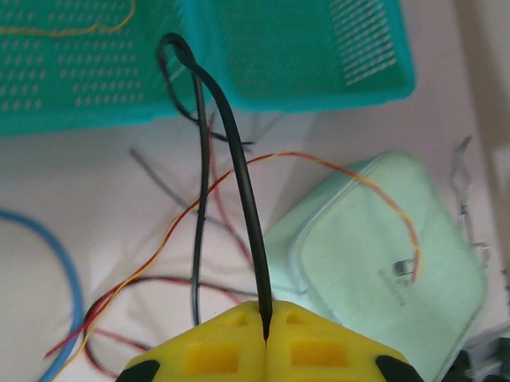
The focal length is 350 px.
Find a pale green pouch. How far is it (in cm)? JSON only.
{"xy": [341, 250], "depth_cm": 37.1}
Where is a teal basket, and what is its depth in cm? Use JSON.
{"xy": [295, 46], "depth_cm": 48.0}
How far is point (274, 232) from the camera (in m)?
0.415
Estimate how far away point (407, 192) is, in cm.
42.2
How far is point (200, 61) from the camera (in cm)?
31.1
